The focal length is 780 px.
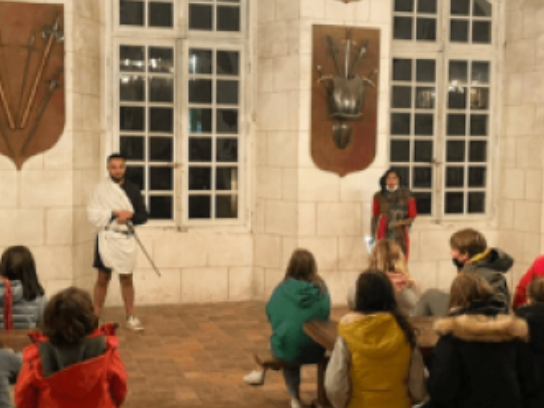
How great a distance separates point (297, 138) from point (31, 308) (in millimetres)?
3699

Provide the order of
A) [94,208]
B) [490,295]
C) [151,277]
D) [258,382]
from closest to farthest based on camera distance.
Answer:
[490,295] → [258,382] → [94,208] → [151,277]

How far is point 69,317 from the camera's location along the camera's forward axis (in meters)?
2.80

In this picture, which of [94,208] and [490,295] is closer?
[490,295]

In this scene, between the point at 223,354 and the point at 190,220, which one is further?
the point at 190,220

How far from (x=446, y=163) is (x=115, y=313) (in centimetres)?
378

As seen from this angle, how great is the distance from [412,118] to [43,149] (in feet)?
12.4

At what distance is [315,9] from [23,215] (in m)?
3.20

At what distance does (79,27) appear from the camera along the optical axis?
692 cm

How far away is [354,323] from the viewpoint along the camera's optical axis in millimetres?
3086

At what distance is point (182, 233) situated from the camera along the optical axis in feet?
24.8

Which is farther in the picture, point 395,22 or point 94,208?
point 395,22

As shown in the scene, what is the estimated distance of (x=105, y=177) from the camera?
698cm

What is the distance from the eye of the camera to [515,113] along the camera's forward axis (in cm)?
834

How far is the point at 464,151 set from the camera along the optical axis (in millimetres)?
8399

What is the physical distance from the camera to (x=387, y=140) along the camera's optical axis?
7582 millimetres

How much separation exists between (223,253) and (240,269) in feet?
0.79

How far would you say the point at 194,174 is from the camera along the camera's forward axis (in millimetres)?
7641

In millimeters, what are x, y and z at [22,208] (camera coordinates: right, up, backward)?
(-2097, -41, -6593)

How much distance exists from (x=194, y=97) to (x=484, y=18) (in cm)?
329

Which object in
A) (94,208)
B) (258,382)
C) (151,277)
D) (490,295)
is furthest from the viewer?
(151,277)

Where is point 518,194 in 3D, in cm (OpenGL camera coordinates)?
(264, 11, -830)

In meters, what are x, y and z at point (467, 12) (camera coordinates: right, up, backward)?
(2.10, 2.06, -8.32)
